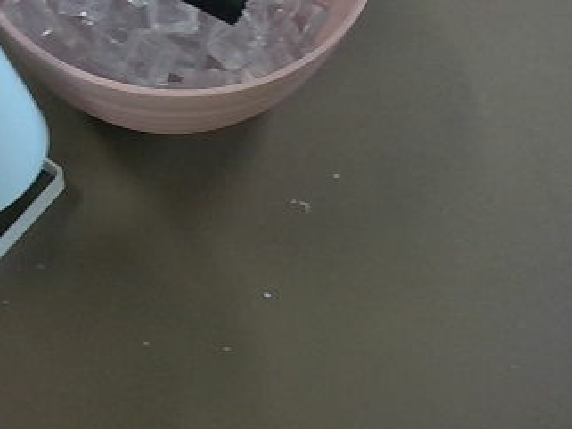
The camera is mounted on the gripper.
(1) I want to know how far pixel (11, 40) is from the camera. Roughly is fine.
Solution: 36 cm
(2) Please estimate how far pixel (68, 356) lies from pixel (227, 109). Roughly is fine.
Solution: 14 cm
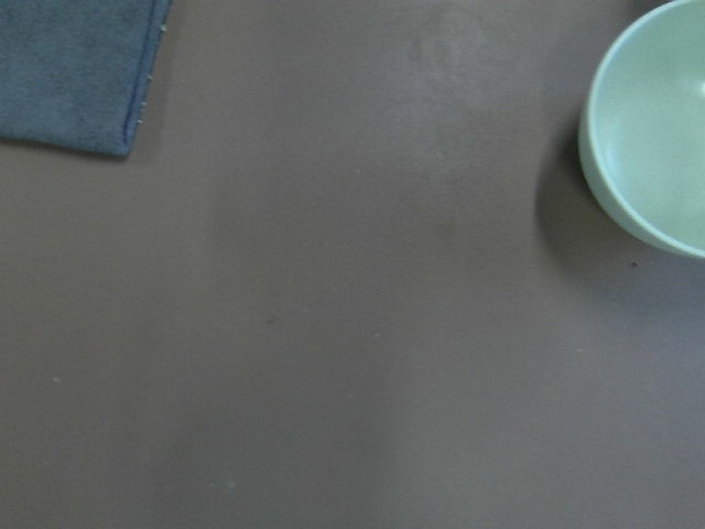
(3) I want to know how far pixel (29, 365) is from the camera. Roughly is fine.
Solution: 30 cm
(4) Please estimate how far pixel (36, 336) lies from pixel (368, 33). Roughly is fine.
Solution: 27 cm
